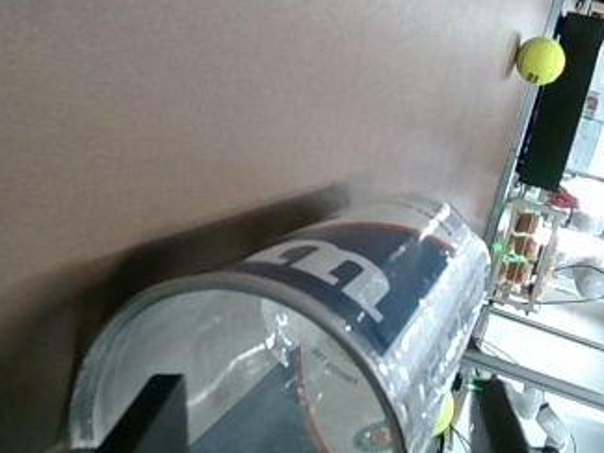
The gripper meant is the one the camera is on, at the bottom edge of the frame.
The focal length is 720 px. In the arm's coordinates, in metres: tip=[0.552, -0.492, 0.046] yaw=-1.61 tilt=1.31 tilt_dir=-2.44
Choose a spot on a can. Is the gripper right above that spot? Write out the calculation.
Can: at (316, 349)
Spot straight below the gripper: (328, 435)
Offset right in the image ≈ 0.038 m
Offset up in the image ≈ -0.046 m (measured parallel to the ground, though from here the point appears above the landing spot)
Image right, in the arm's axes = (cos(yaw), sin(yaw)) = (cos(-1.61), sin(-1.61)) = (-0.039, -0.999)
Image up, in the arm's axes = (-sin(yaw), cos(yaw)) = (0.999, -0.039)
Move = offset right * image right + offset up * image up = 0.038 * (-0.039, -0.999) + (-0.046) * (0.999, -0.039) = (-0.047, -0.036) m
New position = tip + move = (0.552, -0.492) + (-0.047, -0.036) = (0.505, -0.528) m
Distance to move = sqrt((-0.047)^2 + (-0.036)^2) = 0.059 m
Lined up (within 0.02 m)? 0.059 >= 0.02, so no
